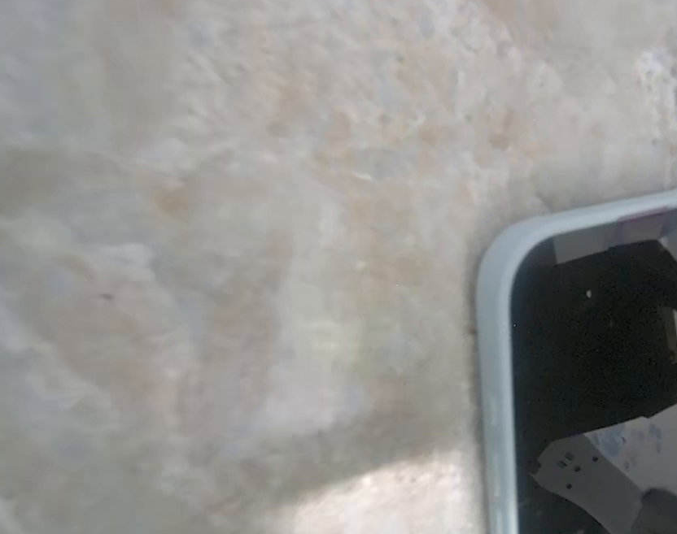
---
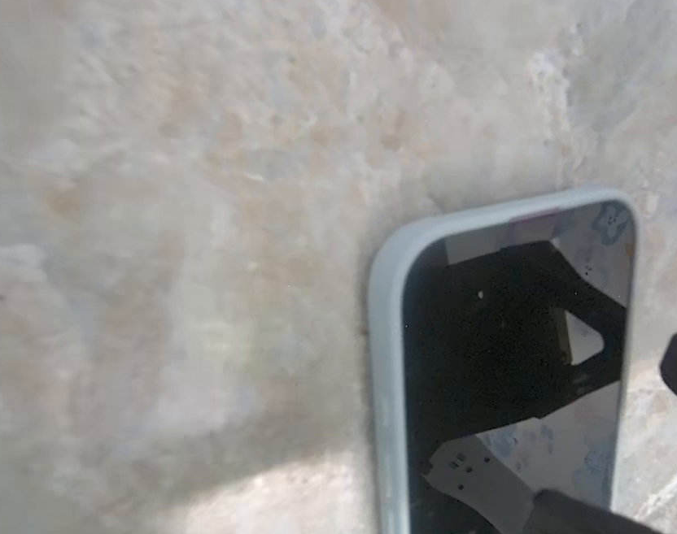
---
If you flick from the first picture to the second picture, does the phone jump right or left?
left
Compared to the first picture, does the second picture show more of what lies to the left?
no
